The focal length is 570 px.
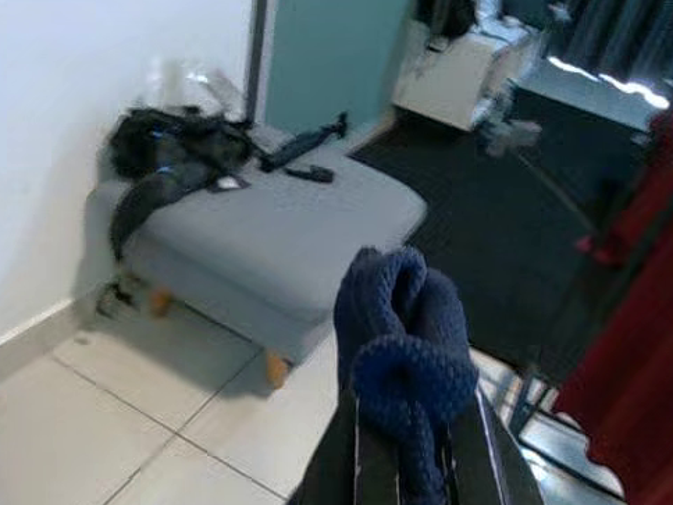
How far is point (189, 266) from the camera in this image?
3.438ft

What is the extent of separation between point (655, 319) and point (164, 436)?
34.67 inches

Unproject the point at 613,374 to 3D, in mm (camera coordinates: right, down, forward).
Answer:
(498, 219, 976)

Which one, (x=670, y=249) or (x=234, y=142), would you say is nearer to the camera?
(x=670, y=249)

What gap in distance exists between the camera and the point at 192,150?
1065 millimetres

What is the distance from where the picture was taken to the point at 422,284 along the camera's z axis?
95 mm

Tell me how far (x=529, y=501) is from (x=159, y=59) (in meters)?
1.175

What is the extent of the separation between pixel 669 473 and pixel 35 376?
3.663 ft

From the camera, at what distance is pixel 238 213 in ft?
3.444

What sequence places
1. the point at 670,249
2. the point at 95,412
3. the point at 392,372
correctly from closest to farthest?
the point at 392,372, the point at 670,249, the point at 95,412

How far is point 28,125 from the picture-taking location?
3.055ft

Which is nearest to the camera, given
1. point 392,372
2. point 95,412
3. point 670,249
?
point 392,372

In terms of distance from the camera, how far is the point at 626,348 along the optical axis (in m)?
0.950

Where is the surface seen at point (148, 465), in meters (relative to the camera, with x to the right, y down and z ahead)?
(-0.328, 0.372, 0.989)

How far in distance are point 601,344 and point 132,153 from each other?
3.016 feet

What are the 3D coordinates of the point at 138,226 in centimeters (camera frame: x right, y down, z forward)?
(-35.6, -4.7, 104.2)

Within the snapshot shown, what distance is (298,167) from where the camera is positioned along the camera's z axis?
1.250 meters

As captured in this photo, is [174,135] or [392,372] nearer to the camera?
[392,372]

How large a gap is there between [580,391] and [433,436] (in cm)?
108.1

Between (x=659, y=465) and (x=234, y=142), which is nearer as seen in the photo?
(x=659, y=465)

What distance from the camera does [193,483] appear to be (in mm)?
981

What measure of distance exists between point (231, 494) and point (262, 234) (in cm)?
45.9

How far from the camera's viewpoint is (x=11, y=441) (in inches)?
38.33
